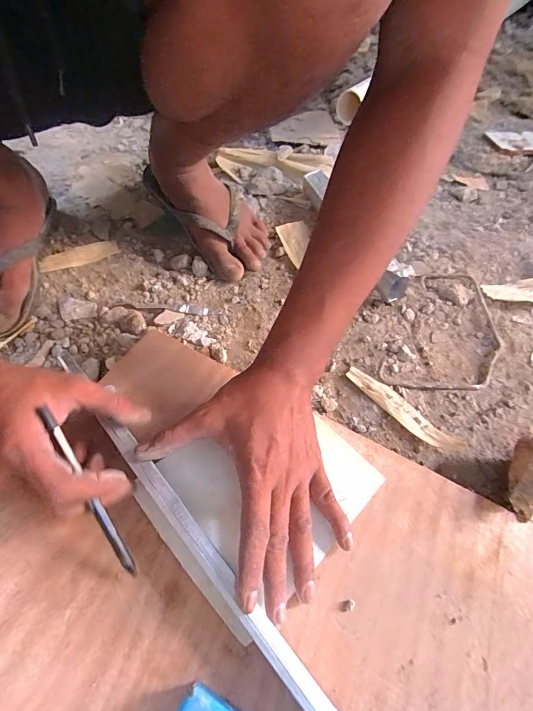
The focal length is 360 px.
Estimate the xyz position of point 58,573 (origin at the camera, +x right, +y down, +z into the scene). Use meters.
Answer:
(-0.155, 0.163, 0.269)

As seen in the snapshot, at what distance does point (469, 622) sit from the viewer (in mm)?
262

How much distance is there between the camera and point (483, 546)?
0.292 m

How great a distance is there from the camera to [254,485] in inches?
10.13

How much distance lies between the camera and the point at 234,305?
0.457 m

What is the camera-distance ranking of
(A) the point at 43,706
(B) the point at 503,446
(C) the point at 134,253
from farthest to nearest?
(C) the point at 134,253
(B) the point at 503,446
(A) the point at 43,706

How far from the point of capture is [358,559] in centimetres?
28.3

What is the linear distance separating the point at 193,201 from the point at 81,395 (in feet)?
0.977

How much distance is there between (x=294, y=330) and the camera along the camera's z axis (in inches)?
11.17

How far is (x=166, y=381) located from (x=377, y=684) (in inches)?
11.42

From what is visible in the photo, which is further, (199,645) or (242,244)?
(242,244)

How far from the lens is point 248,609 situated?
227mm

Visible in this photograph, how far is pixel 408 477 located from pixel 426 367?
0.141m

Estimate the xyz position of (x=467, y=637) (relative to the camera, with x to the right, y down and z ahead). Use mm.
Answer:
(143, 201, 257)

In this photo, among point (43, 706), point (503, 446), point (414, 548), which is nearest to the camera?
point (43, 706)

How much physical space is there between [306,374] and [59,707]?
0.274 meters

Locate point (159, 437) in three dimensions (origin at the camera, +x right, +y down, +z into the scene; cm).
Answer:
(-8.5, 6.5, 28.5)

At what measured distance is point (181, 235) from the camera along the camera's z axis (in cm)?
51.7

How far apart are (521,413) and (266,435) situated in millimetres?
294

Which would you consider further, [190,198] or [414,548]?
[190,198]

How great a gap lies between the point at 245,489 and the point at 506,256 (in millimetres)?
503

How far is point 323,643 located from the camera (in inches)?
9.95
